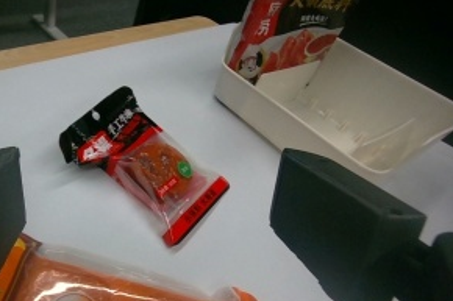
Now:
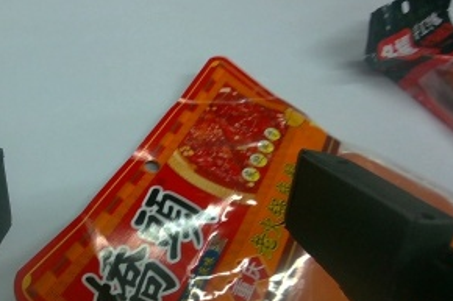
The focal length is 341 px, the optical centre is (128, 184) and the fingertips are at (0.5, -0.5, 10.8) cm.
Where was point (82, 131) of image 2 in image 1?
out of view
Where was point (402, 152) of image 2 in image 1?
[100, 237]
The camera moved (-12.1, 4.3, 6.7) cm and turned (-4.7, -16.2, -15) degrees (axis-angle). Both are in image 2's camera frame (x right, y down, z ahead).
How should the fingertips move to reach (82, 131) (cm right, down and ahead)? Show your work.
In image 1: out of view, so can't triangulate
Depth ≈ 18.2 cm
Right of the camera = (x − centre x) × depth ÷ focal length = (82 − 128) × 18.2 ÷ 341 = -2.5 cm
Down from the camera = (y − centre y) × depth ÷ focal length = (131 − 184) × 18.2 ÷ 341 = -2.8 cm
Offset = (right, down, depth) − fingertips = (-2.5, -2.8, 18.2) − (0.5, -0.5, 10.8) = (-3.0, -2.3, 7.4) cm
Between the fingers? no
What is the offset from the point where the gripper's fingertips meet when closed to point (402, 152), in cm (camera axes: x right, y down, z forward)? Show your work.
In image 1: (100, 237)
Lens distortion: small
Corrected for the turn = (100, 237) rotated by (4.7, 16.2, 15) degrees = (187, 213)
Disparity in x = 187 − 402 = -215 px
Pixels from centre = 187 − 128 = 59 px
Depth = (focal length × move right − pixels from centre × move ahead) ÷ disparity = (341 × (-12.1) − 59 × 6.7) ÷ (-215) = (-4126.1 − 395.3) ÷ (-215) = -4521.4 ÷ (-215) = 21.0 cm
Right of the camera ≈ 17.1 cm
Down from the camera ≈ -2.0 cm
Offset = (right, down, depth) − fingertips = (17.1, -2.0, 21.0) − (0.5, -0.5, 10.8) = (16.6, -1.5, 10.2) cm
Between the fingers? no
